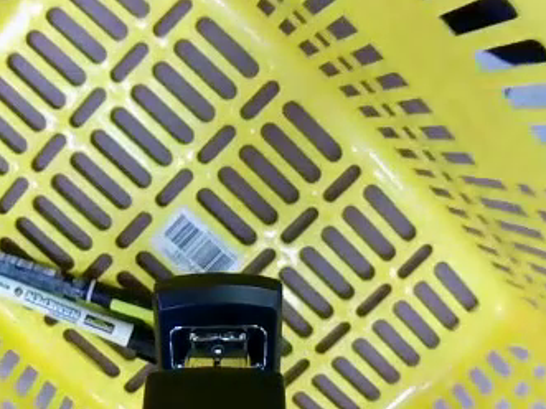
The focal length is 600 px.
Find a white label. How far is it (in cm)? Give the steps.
Position in the image: (187, 241)
Endpoints: (179, 267), (211, 232)
Size in the image = √((211 - 179)² + (267 - 232)²) = 47 px
Actual size ≈ 2.2 cm
Distance from the camera = focal length · actual size / size in the image = 600 · 2.2 / 47 = 28.1 cm
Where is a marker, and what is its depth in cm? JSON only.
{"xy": [132, 335], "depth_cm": 28.0}
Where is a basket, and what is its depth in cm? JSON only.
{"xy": [393, 93], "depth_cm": 19.5}
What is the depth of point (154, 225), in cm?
27.3
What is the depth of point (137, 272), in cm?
28.1
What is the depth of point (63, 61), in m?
0.256
